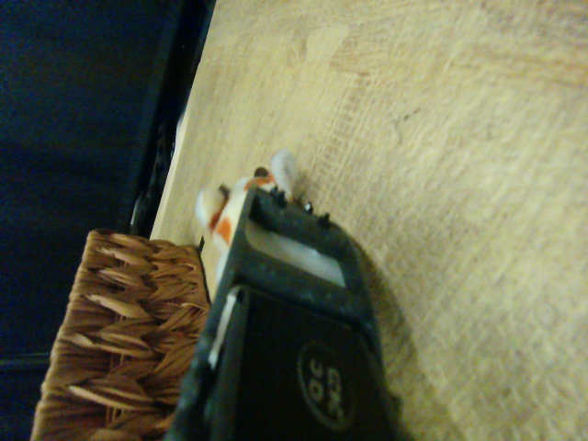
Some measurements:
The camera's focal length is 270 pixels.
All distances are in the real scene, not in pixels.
pixel (129, 83) ↔ pixel (13, 243) distance: 33.6cm.
pixel (255, 76) range from camera: 21.0cm.
pixel (13, 243) camera depth: 42.0cm.
pixel (130, 332) distance from lens: 13.2cm.
lens-to-pixel (14, 151) distance: 39.2cm.
camera depth of pixel (30, 21): 36.1cm.
